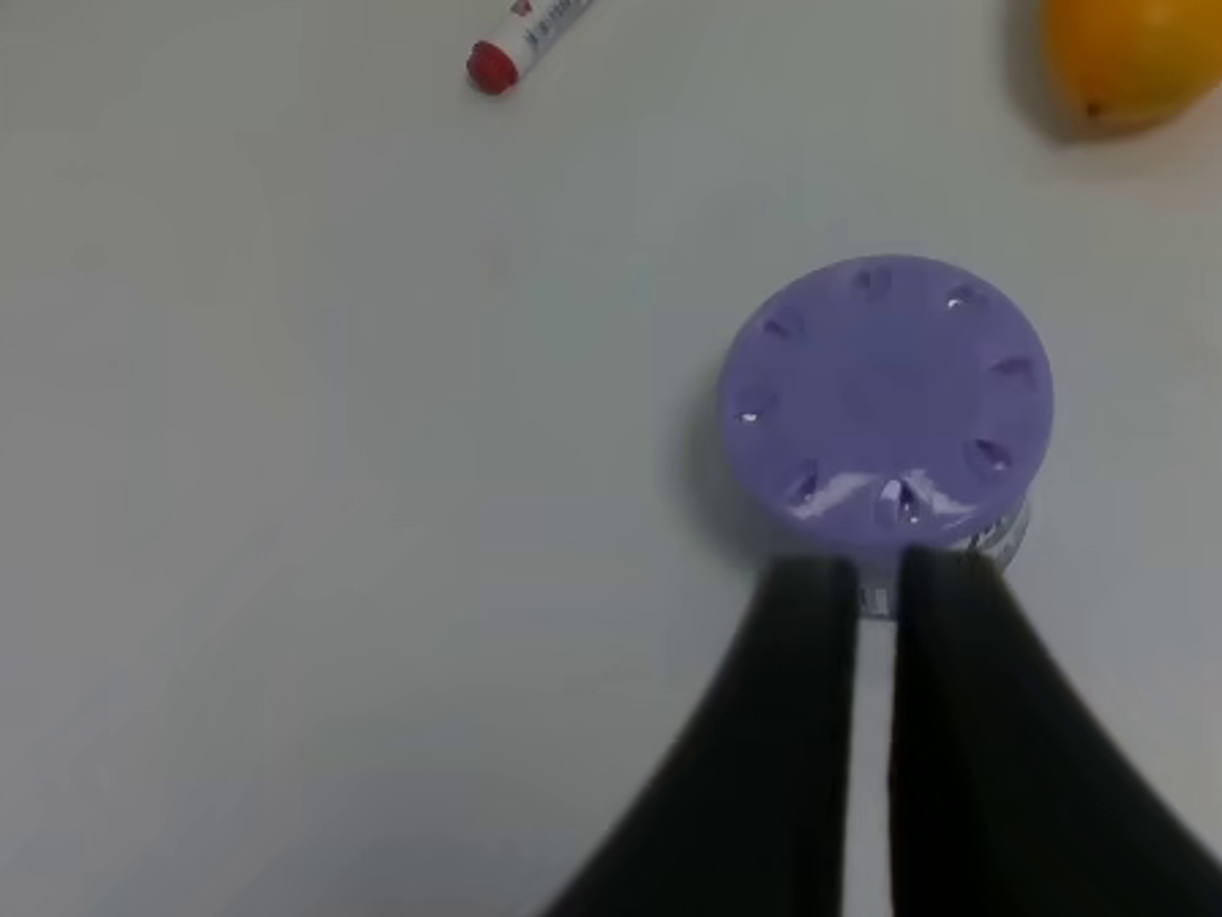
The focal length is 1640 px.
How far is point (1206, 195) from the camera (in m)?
0.446
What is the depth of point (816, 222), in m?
0.452
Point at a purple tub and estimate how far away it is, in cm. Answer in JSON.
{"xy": [885, 399], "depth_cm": 34.9}
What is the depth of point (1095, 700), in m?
0.365
